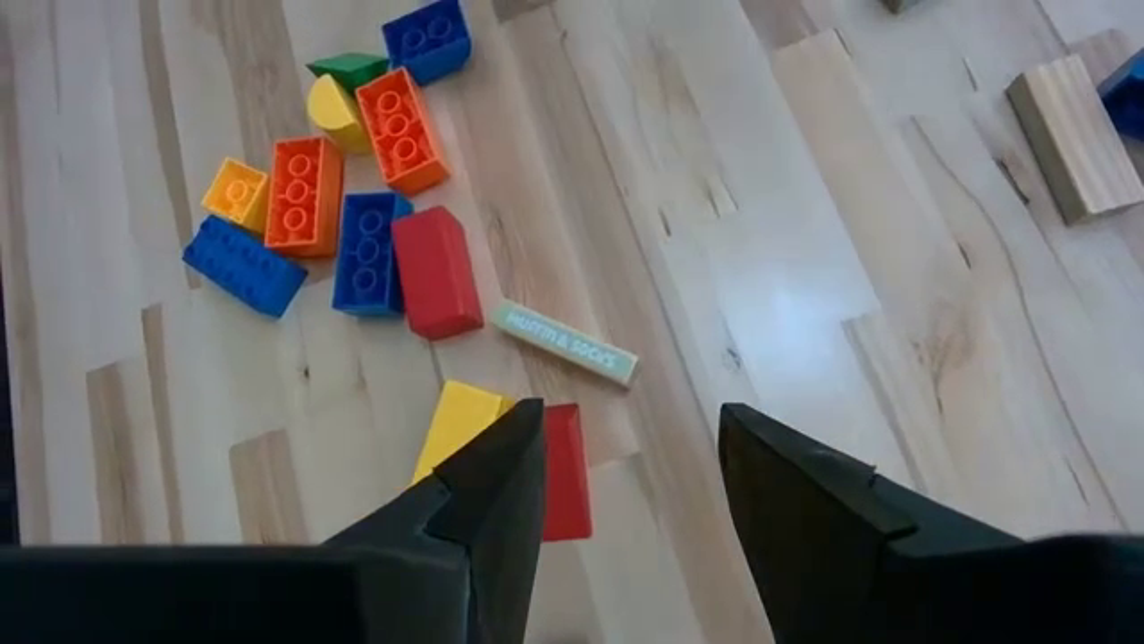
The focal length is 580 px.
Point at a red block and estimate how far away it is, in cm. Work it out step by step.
Position in the image: (435, 267)
Edge pixels: (400, 281), (470, 265)
Size in pixels = sqrt((470 - 400)^2 + (281 - 265)^2) = 72 px
True size: about 3.6 cm
Distance from the camera = focal length * true size / size in pixels = 580 * 3.6 / 72 = 29.0 cm
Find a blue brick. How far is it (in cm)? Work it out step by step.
Position in the image: (227, 256)
Edge pixels: (197, 234), (292, 297)
Size in pixels = sqrt((292 - 197)^2 + (297 - 234)^2) = 114 px
True size: about 6.6 cm
Distance from the camera = focal length * true size / size in pixels = 580 * 6.6 / 114 = 33.6 cm
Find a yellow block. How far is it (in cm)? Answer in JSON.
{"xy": [471, 408], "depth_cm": 27.1}
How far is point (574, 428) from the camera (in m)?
0.279
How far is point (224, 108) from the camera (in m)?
0.371
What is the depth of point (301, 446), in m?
0.315
